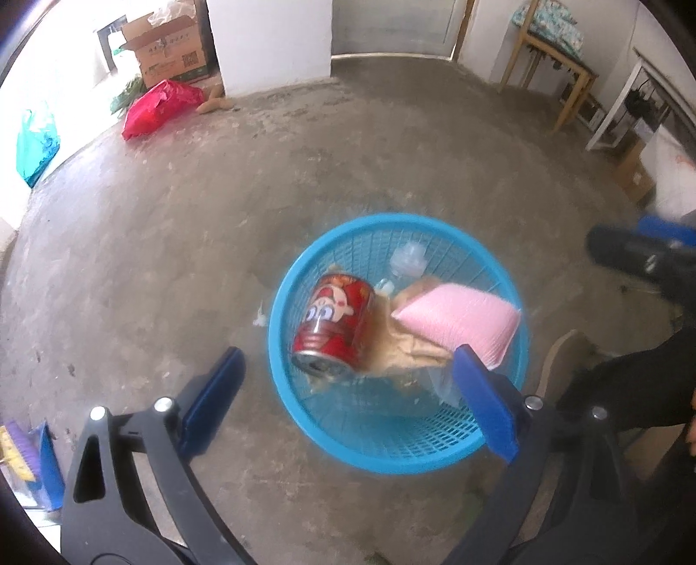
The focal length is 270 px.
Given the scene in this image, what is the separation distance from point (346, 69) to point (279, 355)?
1121mm

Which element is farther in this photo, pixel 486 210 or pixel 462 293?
pixel 486 210

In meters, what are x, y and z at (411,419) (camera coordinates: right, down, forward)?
(0.074, 0.175, 0.289)

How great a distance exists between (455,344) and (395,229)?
135 mm

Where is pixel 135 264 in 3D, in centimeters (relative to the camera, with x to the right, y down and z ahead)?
(-48.0, -2.7, 45.5)

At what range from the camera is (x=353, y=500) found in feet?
1.020

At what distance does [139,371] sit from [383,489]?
480mm

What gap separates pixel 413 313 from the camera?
0.760ft

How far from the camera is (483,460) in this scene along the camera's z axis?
34.3 centimetres

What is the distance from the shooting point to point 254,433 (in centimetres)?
35.0

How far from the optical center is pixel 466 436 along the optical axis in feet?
0.651

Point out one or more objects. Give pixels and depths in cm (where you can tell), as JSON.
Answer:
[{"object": "clear plastic bottle", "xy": [407, 261]}, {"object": "red drink can", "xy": [335, 326], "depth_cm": 21.5}, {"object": "blue mesh basket", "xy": [300, 417]}, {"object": "small white scrap", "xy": [260, 320], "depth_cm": 43.1}]

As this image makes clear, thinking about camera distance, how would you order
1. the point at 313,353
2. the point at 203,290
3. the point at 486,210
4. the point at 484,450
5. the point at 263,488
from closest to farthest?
the point at 313,353, the point at 263,488, the point at 484,450, the point at 203,290, the point at 486,210

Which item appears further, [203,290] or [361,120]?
[361,120]

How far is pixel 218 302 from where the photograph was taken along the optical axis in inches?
17.25

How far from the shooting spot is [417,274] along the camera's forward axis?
282 millimetres

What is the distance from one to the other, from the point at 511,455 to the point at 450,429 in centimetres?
20.6

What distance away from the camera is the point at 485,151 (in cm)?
67.7
